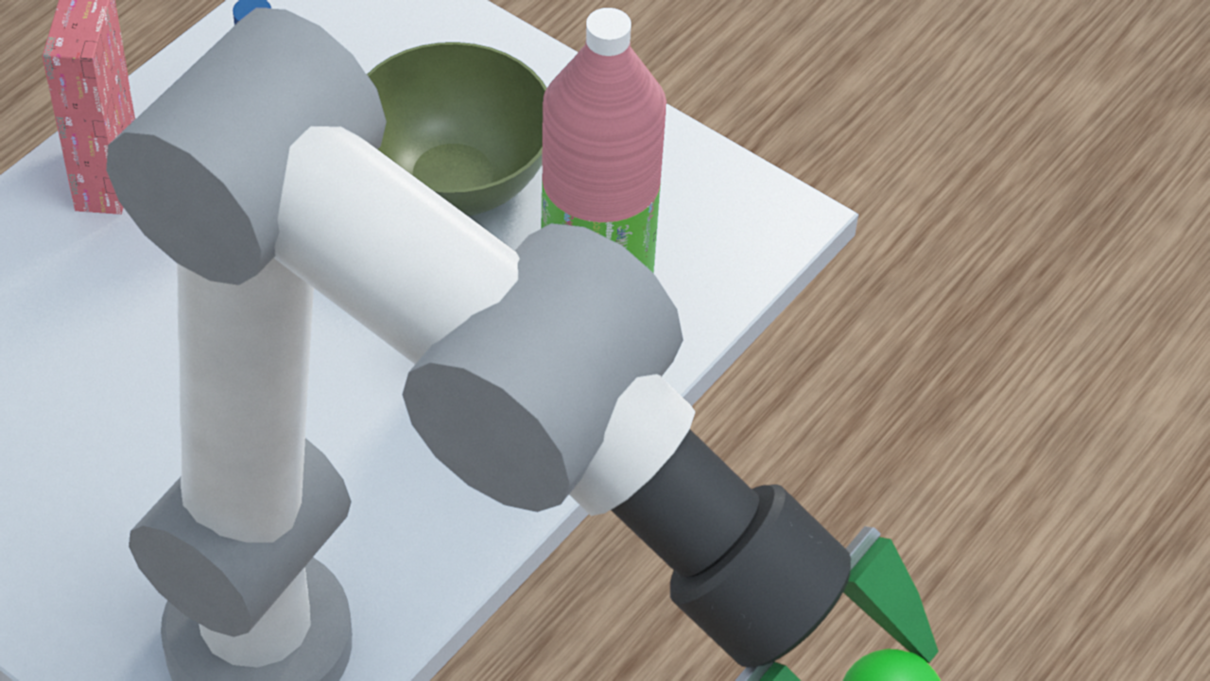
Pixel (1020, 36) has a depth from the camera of 3.00 m.
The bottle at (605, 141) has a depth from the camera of 1.68 m.
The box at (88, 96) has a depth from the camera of 1.83 m.
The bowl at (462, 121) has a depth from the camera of 1.99 m.
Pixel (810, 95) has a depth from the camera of 2.93 m.
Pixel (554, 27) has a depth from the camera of 2.99 m.
